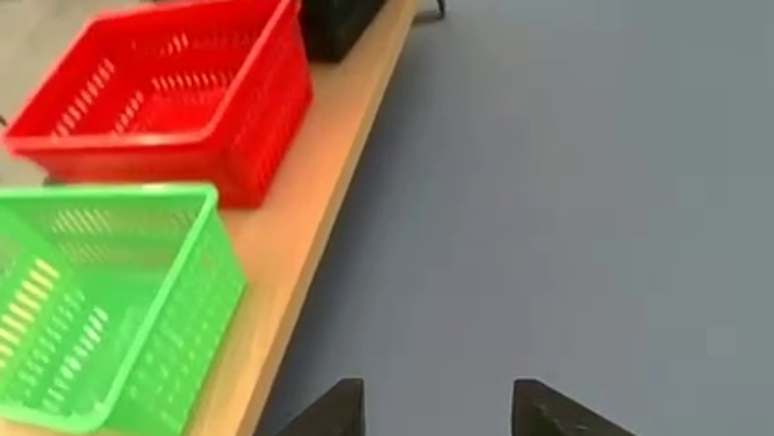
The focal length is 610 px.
### Q: how far are the fingertips from the green basket seen at <58, 328>?
A: 27.4 cm
B: 17.5 cm
A

### As viewed from the wrist camera, by how much is the red basket seen at <175, 95> above or below the gripper's line?
A: 5.3 cm up
B: 5.3 cm down
A

### To get the black basket seen at <332, 4> straight ahead of the gripper, up or down in its camera view?
A: up
B: down
A

### Does the red basket seen at <175, 95> lie on the left-hand or right-hand side of the gripper?
A: right
B: left
B

